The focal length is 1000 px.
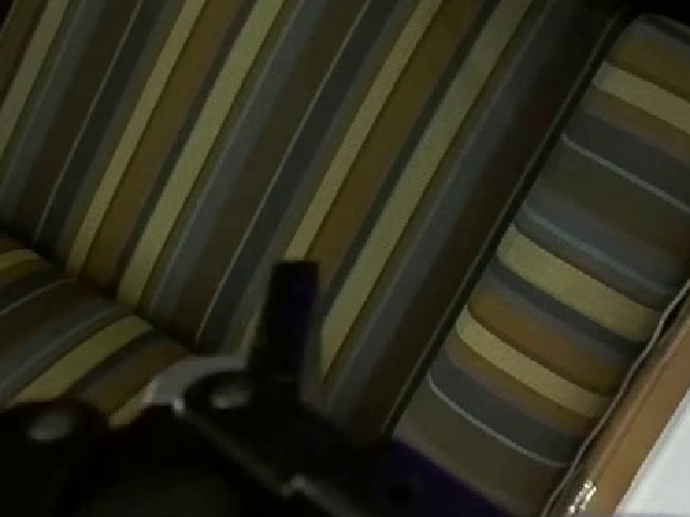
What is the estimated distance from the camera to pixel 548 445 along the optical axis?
722 millimetres

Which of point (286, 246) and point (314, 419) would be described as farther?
point (286, 246)

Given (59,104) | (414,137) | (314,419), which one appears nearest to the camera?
(314,419)

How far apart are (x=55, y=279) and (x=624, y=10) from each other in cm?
61.4

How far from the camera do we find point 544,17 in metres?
0.892

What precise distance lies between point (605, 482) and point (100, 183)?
2.051 ft

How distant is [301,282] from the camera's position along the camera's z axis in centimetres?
14.9

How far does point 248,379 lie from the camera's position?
4.70 inches

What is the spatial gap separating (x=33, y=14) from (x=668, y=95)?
697 millimetres

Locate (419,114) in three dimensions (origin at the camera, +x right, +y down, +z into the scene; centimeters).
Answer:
(7.1, -13.7, 93.8)

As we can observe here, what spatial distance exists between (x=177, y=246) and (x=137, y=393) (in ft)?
0.559

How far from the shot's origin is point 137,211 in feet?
3.479

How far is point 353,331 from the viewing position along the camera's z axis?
3.240ft

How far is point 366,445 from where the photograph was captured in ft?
0.328

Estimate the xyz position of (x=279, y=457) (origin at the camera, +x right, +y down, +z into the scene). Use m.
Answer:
(-0.006, 0.020, 0.104)

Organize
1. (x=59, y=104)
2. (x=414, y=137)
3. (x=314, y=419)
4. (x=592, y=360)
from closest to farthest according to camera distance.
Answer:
(x=314, y=419) < (x=592, y=360) < (x=414, y=137) < (x=59, y=104)

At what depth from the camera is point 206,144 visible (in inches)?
40.34

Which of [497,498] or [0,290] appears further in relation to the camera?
[0,290]

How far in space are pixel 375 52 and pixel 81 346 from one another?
391 millimetres

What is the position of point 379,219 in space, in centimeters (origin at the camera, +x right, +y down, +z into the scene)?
(3.4, -3.8, 96.3)

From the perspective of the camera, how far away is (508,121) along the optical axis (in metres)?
0.908

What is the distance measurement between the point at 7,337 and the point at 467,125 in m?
0.460
